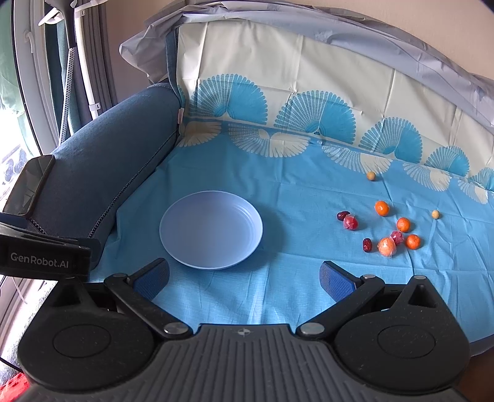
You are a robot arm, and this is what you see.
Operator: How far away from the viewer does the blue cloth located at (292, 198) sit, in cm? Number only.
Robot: 54.3
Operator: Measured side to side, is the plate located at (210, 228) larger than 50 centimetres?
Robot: no
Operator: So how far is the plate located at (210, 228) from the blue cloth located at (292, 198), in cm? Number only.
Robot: 21.2
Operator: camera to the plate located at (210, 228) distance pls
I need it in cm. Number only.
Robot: 45.4
